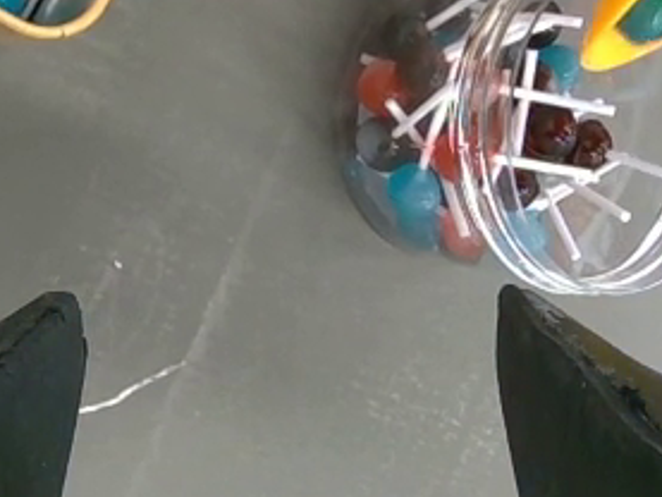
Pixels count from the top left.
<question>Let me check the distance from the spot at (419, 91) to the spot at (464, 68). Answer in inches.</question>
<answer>0.5 in</answer>
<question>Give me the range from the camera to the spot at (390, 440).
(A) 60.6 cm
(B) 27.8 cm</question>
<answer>(B) 27.8 cm</answer>
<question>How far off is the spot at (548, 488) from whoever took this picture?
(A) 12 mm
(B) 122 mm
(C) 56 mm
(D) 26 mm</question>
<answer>(B) 122 mm</answer>
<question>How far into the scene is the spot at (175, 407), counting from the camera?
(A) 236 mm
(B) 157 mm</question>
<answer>(A) 236 mm</answer>
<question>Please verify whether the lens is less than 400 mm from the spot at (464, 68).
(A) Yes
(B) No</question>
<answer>(A) Yes</answer>
